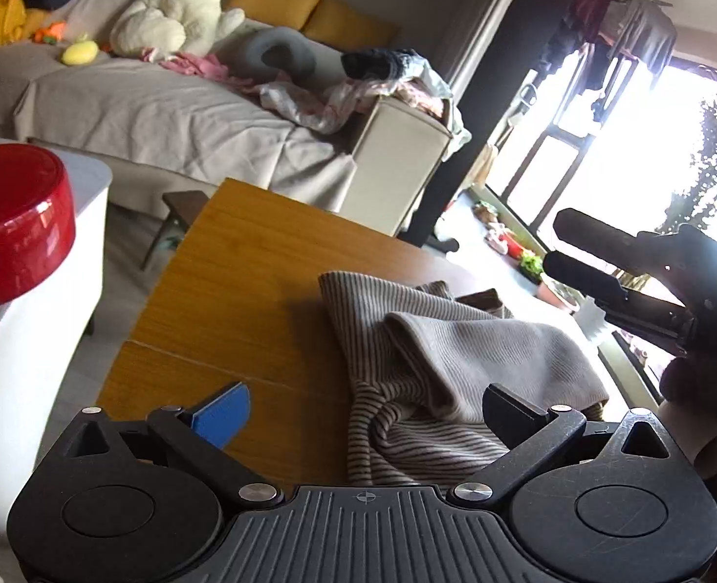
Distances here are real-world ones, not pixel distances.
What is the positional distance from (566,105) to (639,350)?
2.452 m

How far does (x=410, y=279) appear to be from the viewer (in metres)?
0.390

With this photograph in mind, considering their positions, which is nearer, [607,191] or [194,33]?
[194,33]

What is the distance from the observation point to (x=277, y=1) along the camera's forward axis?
118.3 cm

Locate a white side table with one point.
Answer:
[32, 347]

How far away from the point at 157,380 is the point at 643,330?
29.4 centimetres

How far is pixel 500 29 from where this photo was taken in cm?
112.3

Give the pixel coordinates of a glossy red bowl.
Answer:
(22, 219)

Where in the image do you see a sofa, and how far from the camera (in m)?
(178,117), 0.818 m

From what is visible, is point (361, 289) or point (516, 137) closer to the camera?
point (361, 289)

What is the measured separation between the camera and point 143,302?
2.685 ft

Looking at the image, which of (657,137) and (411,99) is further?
(657,137)

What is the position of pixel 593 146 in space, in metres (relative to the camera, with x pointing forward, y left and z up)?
(2.453, -1.976, 1.240)

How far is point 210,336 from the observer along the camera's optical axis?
21.1 centimetres

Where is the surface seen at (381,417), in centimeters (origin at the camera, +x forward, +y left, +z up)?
(19.7, -1.3, -7.1)

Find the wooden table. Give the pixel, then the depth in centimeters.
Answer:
(247, 278), 27.0 centimeters

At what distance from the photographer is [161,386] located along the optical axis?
0.167 meters

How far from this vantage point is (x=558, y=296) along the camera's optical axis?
2137 millimetres

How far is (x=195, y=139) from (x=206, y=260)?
781 mm

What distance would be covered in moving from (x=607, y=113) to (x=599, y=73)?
40.5 centimetres

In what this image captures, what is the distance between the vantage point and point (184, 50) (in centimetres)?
104.7
